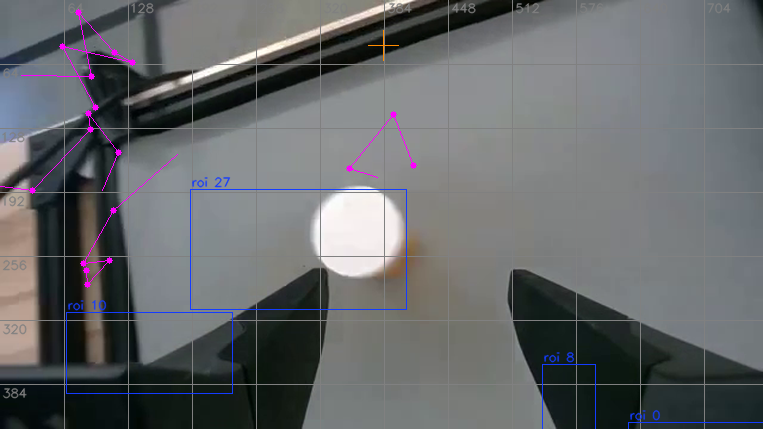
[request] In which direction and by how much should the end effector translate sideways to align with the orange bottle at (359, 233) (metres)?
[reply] left: 0.02
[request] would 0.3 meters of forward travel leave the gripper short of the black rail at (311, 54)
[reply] No
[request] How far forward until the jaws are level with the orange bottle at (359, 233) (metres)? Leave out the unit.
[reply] 0.08
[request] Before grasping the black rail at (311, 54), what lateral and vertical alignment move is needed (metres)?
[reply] left: 0.06 / up: 0.07
